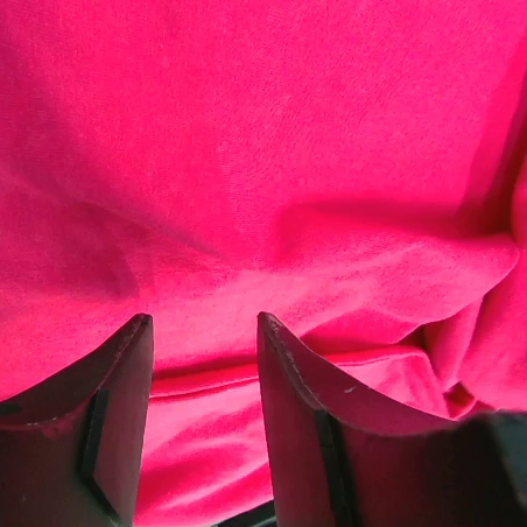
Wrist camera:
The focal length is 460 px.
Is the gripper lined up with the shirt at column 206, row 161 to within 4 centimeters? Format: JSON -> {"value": false}
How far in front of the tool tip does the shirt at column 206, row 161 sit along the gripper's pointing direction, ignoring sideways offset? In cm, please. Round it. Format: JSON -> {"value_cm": 2}
